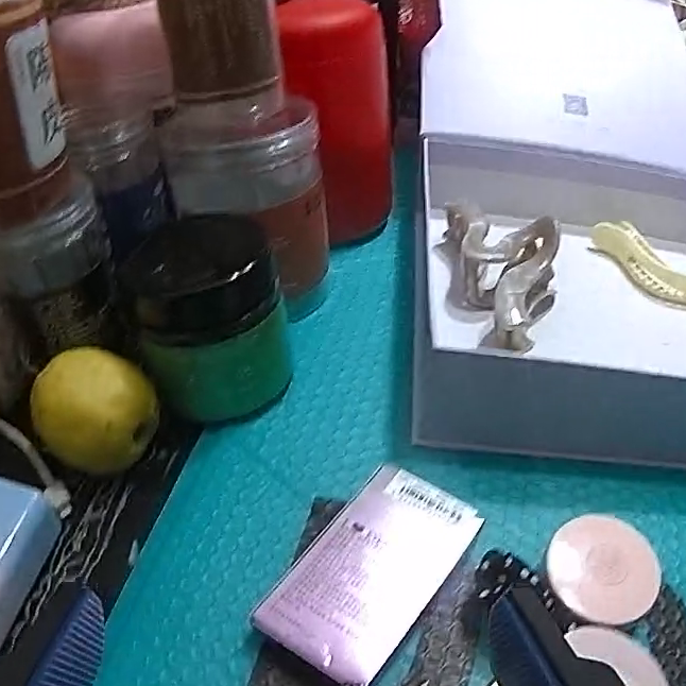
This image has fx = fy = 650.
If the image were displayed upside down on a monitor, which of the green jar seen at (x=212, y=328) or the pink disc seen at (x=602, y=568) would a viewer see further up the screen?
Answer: the pink disc
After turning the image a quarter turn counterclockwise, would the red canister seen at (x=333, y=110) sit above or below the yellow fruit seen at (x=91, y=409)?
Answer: above
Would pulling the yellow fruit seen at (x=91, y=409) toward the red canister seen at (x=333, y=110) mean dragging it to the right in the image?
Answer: yes
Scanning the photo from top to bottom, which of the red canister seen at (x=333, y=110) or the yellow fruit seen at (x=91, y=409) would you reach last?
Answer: the yellow fruit
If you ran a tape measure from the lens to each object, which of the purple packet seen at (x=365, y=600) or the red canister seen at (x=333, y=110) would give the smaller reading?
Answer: the purple packet
